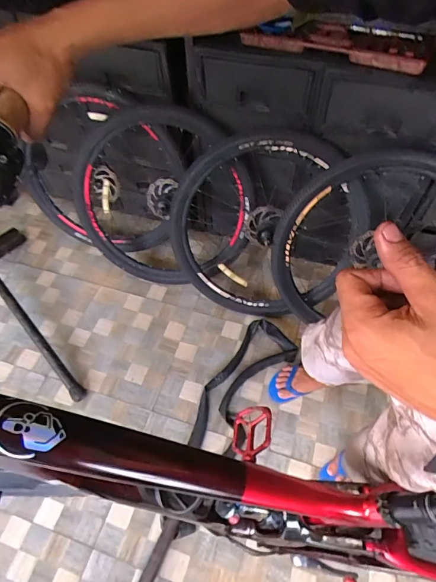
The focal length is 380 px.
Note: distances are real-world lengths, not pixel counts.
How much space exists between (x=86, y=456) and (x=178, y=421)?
34.85 inches

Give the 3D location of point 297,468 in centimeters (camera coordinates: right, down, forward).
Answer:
(23.8, 53.3, 115.1)

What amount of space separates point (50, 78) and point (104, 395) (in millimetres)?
1108

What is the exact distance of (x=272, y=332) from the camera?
136.0cm

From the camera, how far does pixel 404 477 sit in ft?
2.007

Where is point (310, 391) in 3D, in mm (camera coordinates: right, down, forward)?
(297, 324, 1237)

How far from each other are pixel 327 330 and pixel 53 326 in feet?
3.541

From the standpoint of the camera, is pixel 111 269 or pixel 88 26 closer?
pixel 88 26

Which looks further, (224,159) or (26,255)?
(26,255)

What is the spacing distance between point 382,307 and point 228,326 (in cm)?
117.3

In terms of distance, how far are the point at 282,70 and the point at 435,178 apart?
0.507 m

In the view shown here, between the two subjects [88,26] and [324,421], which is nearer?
[88,26]

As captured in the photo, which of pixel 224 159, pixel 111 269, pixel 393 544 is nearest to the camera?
pixel 393 544

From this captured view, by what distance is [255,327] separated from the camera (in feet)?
4.530

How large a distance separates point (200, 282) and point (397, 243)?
114.0cm

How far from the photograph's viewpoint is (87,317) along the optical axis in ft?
4.793

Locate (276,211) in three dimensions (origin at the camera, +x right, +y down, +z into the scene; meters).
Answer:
(0.197, -0.266, 1.280)

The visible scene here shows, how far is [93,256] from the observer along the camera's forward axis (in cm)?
160.9

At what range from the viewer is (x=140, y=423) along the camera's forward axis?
1278mm

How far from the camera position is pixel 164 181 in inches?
52.13

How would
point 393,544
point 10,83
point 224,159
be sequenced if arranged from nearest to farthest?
point 10,83 < point 393,544 < point 224,159

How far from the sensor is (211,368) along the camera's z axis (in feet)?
4.398

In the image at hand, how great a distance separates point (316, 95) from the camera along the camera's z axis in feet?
3.457
